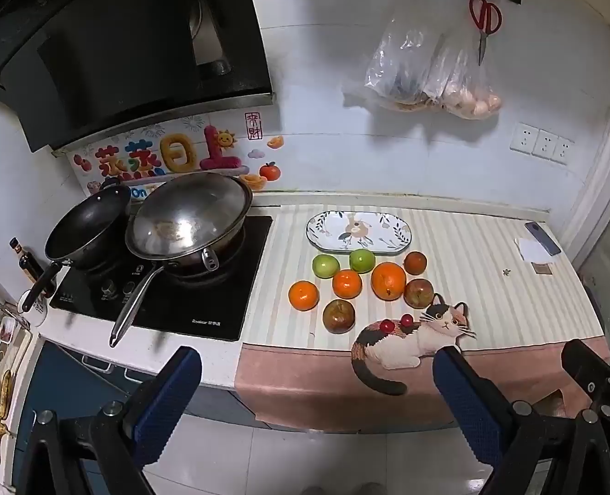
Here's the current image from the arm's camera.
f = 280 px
Relative to the camera, the stove at (x=167, y=293) sits at a depth of 64 cm.
The depth of the empty oval patterned plate at (x=359, y=231) is 76 cm.
The wok at (x=190, y=220) has a depth from the camera of 56 cm.
The real-world distance between the stove at (x=167, y=293) and the empty oval patterned plate at (x=359, y=231) is approximately 53 cm.
From the camera's viewpoint, the closer of the surface at (x=472, y=416) and the black pan at (x=86, y=230) is the surface at (x=472, y=416).
Seen from the camera, of the surface at (x=528, y=199) and the surface at (x=472, y=67) the further one is the surface at (x=528, y=199).
The surface at (x=331, y=252) lies at roughly 71 cm from the camera.
